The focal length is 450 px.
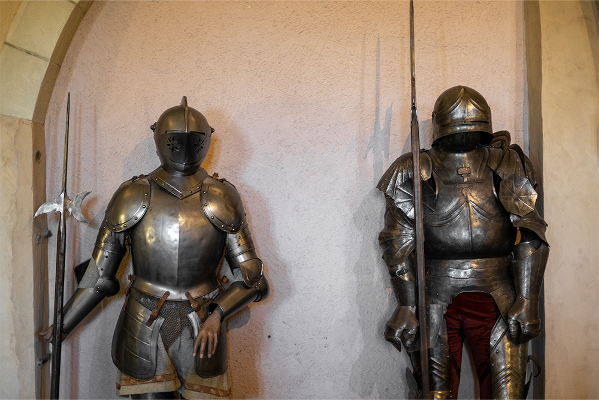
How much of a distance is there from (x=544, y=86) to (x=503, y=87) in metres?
0.23

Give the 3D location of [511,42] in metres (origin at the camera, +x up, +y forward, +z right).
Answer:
(0.91, 2.60, 1.22)

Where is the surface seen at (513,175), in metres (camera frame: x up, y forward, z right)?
(0.12, 2.14, 1.01)

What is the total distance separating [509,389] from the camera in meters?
2.01

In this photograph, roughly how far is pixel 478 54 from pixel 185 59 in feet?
5.39

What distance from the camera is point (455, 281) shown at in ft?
6.93

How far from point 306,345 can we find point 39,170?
64.5 inches

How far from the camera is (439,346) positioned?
210 cm

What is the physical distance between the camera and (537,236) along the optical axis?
2.12m

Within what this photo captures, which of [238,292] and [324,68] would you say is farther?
[324,68]

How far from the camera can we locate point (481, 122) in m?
2.12

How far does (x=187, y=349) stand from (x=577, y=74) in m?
2.44

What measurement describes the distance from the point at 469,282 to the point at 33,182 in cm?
213

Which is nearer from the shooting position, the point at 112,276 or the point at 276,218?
the point at 112,276

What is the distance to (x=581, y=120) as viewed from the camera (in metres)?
2.41

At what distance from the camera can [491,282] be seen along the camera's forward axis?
2.10 metres

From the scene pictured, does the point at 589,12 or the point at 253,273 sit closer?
the point at 253,273

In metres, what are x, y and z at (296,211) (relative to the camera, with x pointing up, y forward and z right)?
(-0.06, 2.46, -0.02)

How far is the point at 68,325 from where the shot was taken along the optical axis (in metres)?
1.97

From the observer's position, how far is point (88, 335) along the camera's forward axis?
2355mm

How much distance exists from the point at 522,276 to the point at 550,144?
749mm
